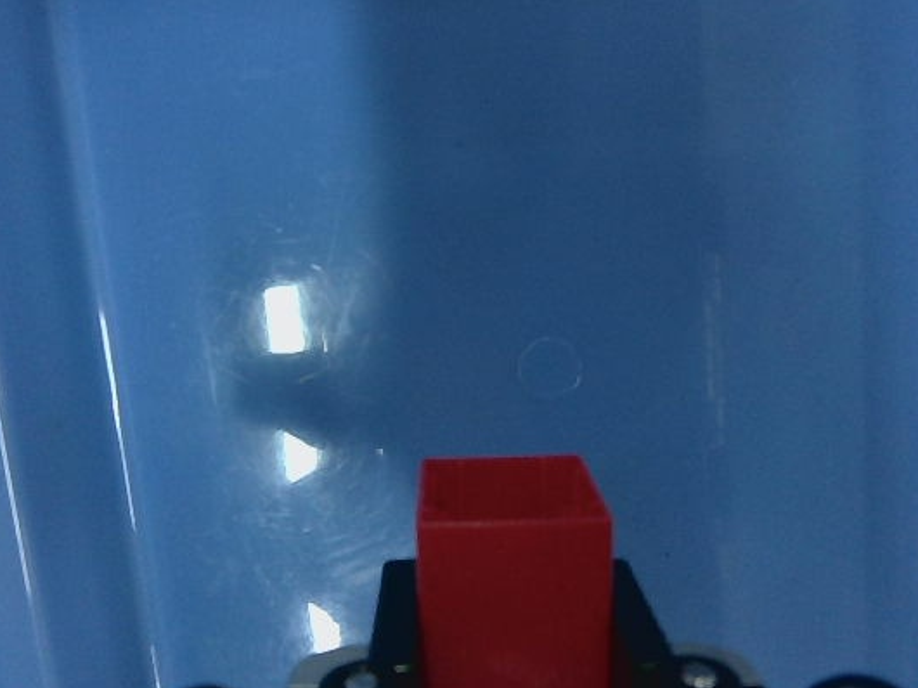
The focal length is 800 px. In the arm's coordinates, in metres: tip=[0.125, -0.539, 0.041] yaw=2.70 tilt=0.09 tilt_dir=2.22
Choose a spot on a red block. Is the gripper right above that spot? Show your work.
Red block: pixel (511, 588)
Where the gripper would land: (504, 607)
Offset right in the image ≈ -0.003 m
Offset up in the image ≈ 0.018 m
Image right, in the arm's axes = (cos(yaw), sin(yaw)) = (cos(2.70), sin(2.70)) = (-0.904, 0.427)
Image up, in the arm's axes = (-sin(yaw), cos(yaw)) = (-0.427, -0.904)
Move = offset right × image right + offset up × image up = -0.003 × (-0.904, 0.427) + 0.018 × (-0.427, -0.904) = (-0.005, -0.018) m
Target = tip + move = (0.125, -0.539) + (-0.005, -0.018) = (0.120, -0.557) m
Distance to move = √((-0.005)² + (-0.018)²) = 0.019 m
Lined up (within 0.02 m)? 0.019 < 0.02, so yes
